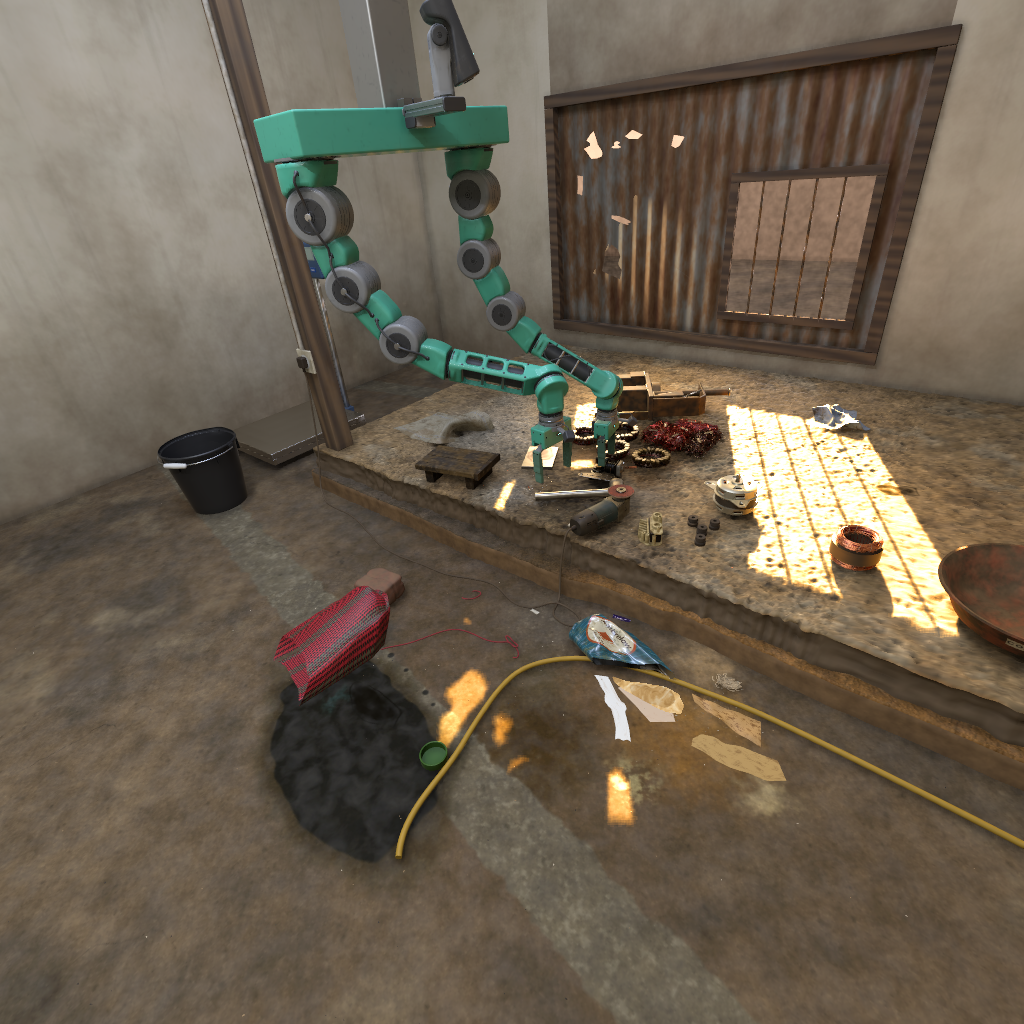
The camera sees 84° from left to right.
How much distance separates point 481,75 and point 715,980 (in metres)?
3.54

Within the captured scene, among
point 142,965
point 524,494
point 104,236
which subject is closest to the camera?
point 142,965

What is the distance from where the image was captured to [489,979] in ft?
2.90

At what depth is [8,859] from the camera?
1.11 meters

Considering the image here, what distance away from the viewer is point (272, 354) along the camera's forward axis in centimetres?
297.5

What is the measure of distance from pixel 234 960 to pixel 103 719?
0.75 m

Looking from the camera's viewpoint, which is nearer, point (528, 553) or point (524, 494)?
point (528, 553)

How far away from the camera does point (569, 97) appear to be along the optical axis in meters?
2.60

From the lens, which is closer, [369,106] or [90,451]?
[369,106]

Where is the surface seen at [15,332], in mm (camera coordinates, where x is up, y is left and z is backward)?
(687, 1901, -2171)

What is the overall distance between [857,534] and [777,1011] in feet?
3.33

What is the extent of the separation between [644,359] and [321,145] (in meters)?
2.06

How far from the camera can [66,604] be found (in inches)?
71.09

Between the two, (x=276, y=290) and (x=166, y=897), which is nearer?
(x=166, y=897)

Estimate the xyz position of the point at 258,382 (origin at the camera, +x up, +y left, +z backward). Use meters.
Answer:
(0.676, 1.323, -2.959)

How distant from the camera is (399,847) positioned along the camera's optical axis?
105.8cm

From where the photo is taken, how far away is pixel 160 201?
7.912 ft

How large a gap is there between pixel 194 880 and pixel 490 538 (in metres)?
1.09

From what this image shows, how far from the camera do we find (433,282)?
3.67 meters

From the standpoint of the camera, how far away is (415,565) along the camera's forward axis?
5.997 ft

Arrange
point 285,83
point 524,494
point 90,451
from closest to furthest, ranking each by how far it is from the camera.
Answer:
point 524,494
point 90,451
point 285,83

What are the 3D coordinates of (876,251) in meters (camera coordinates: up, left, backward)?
(1.002, -1.402, -2.180)

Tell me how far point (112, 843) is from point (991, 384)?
2.99m
